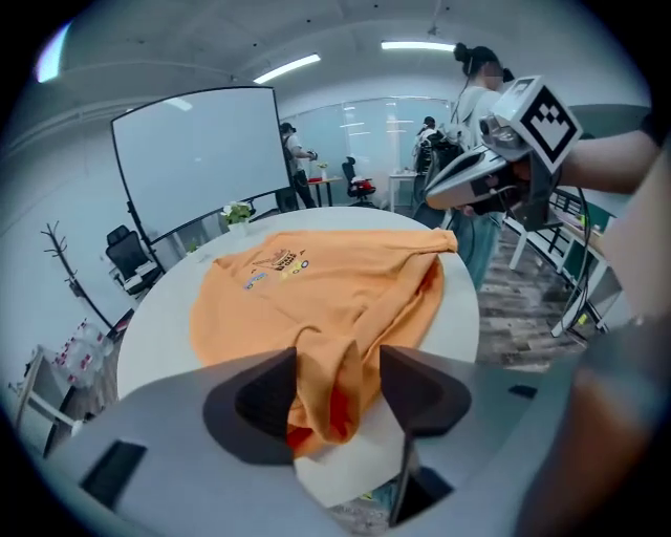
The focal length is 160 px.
Prompt: Is it the point at (x=385, y=408) or the point at (x=376, y=203) that's closer to the camera?
Options: the point at (x=385, y=408) | the point at (x=376, y=203)
Response: the point at (x=385, y=408)

Prompt: Is it the point at (x=322, y=159) or the point at (x=209, y=294) that's closer to the camera?
Options: the point at (x=322, y=159) | the point at (x=209, y=294)
Response: the point at (x=209, y=294)

Prompt: Is it the point at (x=345, y=324) or the point at (x=243, y=196) that's closer to the camera?
Options: the point at (x=243, y=196) | the point at (x=345, y=324)
Response: the point at (x=345, y=324)

Prompt: What's the z-distance of the point at (x=402, y=301) from the camera?
Options: 21.4 centimetres | 35.6 centimetres | 7.7 centimetres | 12.8 centimetres
Response: 21.4 centimetres

